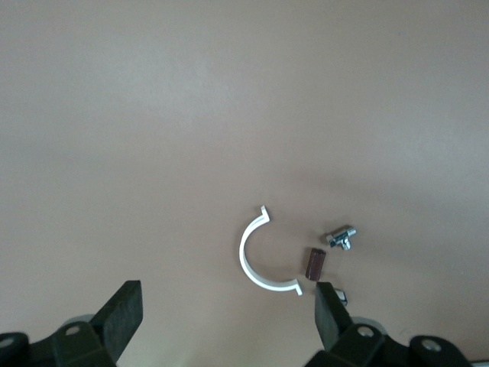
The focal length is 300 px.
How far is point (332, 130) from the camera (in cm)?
56.8
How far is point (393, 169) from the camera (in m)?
0.574
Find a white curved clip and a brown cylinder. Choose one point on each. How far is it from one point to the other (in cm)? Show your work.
White curved clip: at (293, 284), depth ≈ 61.2 cm
Brown cylinder: at (318, 255), depth ≈ 58.9 cm
Difference across the image ≈ 8.0 cm
Depth difference = 61.2 - 58.9 = 2.3 cm
Straight-line distance = √(difference across the image² + depth difference²) = √(8.0² + 2.3²) = 8.3 cm
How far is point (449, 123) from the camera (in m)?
0.552
